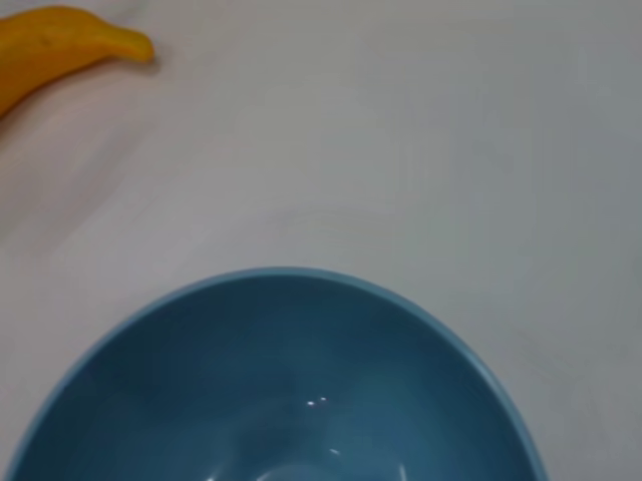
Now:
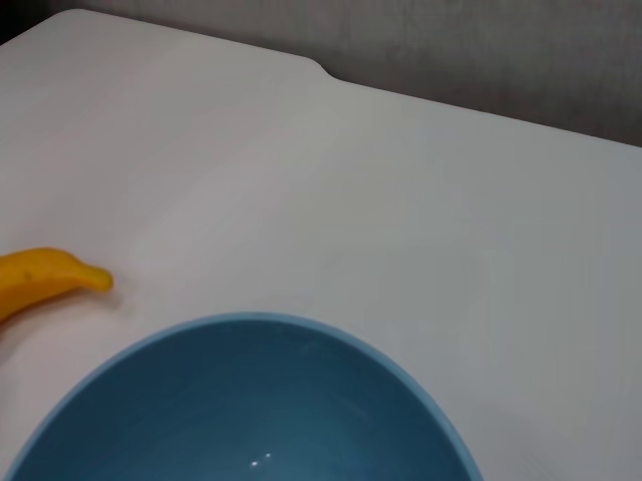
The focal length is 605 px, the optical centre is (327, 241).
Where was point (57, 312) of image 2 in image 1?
[87, 89]
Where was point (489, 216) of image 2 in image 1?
out of view
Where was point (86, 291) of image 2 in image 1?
[120, 64]
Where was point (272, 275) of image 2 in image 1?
[354, 49]
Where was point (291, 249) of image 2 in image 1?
[379, 13]
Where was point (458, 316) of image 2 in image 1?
[613, 108]
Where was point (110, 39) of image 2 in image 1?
out of view
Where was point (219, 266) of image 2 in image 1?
[284, 35]
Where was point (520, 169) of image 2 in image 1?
out of view
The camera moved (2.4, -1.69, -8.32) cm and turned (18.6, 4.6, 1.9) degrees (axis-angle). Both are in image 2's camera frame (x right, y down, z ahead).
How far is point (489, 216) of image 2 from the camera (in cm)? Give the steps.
Match in image 1: out of view, so can't triangulate
Depth ≈ 42.9 cm
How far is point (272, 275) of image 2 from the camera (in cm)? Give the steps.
Match in image 1: (354, 49)
Lens distortion: small
Without the rotation = (354, 49) rotated by (-18.6, -4.6, -1.9) degrees = (302, 252)
Shift in x = 302 − 272 = 30 px
Pixels from centre = 302 − 327 = -25 px
Depth = (focal length × move right − pixels from centre × move ahead) ÷ shift = (605 × 2.4 − (-25) × (-8.32)) ÷ 30 = (1452 − 208) ÷ 30 = 1244 ÷ 30 = 41.5 cm
